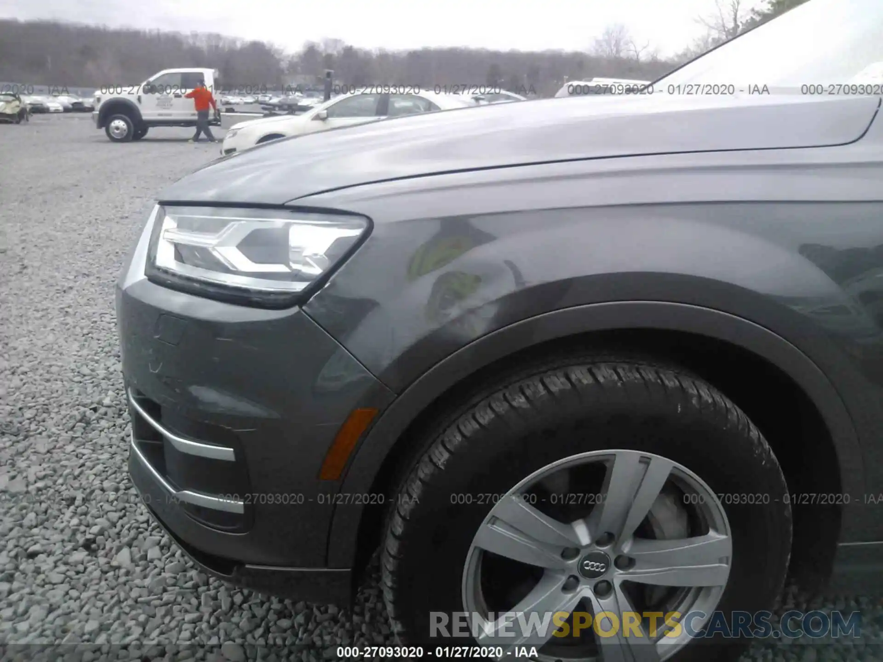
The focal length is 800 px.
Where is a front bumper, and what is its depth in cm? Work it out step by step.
Pixel: (238, 431)
Edges: (148, 228), (307, 598)
Apparent span = sqrt((307 - 148)^2 + (598 - 228)^2) = 403 px
Actual span ≈ 81.5 cm
Depth = focal length * actual span / apparent span = 800 * 81.5 / 403 = 161.8 cm
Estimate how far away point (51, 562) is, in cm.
228.4
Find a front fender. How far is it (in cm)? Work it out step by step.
Pixel: (593, 323)
Edges: (372, 429), (817, 367)
Apparent span = sqrt((817 - 372)^2 + (429 - 367)^2) = 449 px
Actual span ≈ 88.3 cm
Depth = focal length * actual span / apparent span = 800 * 88.3 / 449 = 157.3 cm
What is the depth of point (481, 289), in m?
1.518
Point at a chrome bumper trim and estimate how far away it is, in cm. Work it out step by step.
Pixel: (187, 493)
Edges: (132, 451), (241, 514)
Apparent span = sqrt((241 - 132)^2 + (514 - 451)^2) = 126 px
Actual span ≈ 26.3 cm
Depth = focal length * actual span / apparent span = 800 * 26.3 / 126 = 167.0 cm
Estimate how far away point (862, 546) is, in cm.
174.8
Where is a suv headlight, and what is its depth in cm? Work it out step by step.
Pixel: (250, 252)
Edges: (147, 255), (356, 246)
Apparent span = sqrt((356 - 147)^2 + (255 - 246)^2) = 209 px
Actual span ≈ 42.1 cm
Depth = focal length * actual span / apparent span = 800 * 42.1 / 209 = 161.1 cm
